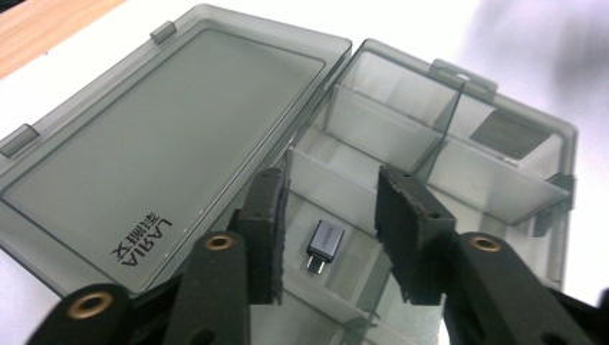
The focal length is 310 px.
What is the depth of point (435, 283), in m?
0.068
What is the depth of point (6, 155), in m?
0.171
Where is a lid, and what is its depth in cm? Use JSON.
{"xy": [125, 170], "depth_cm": 17.7}
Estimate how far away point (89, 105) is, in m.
0.195
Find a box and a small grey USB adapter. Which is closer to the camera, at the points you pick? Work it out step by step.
Box: at (242, 95), depth ≈ 21.1 cm
Small grey USB adapter: at (322, 247), depth ≈ 15.9 cm
Comparison: 15.9 < 21.1
Closer: small grey USB adapter
